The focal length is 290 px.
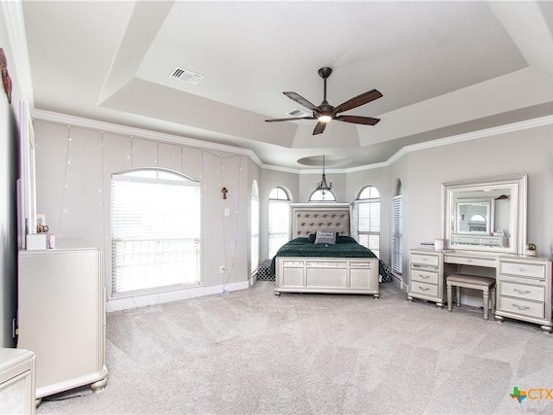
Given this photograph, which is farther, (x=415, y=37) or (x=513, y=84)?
(x=513, y=84)

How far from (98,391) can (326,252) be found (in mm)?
3432

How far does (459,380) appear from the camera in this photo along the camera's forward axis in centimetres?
232

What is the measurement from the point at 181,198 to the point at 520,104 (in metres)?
4.70

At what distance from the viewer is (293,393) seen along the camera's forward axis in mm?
2166

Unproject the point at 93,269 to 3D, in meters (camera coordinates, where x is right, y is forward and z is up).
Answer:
(-1.40, 2.23, -0.48)

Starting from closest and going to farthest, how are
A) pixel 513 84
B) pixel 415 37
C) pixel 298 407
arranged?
1. pixel 298 407
2. pixel 415 37
3. pixel 513 84

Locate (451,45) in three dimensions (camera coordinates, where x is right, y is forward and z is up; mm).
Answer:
(1577, 2558, 1461)

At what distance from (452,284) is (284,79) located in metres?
3.58

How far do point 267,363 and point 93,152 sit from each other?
3.47 m

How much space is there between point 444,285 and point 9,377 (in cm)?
483

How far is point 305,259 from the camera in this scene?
189 inches

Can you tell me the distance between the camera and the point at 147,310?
405 centimetres

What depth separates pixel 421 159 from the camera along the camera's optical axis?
4.84 metres

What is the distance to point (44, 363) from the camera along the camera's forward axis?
206cm

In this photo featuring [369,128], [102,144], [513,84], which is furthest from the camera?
[369,128]

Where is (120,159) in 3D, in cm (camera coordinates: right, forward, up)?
(-221, 410, 67)

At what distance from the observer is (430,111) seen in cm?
390

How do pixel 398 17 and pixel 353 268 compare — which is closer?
pixel 398 17

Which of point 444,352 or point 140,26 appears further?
point 444,352

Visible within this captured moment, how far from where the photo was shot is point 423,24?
89.9 inches

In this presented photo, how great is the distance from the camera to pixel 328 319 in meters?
3.71

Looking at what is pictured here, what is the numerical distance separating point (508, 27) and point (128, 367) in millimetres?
4240
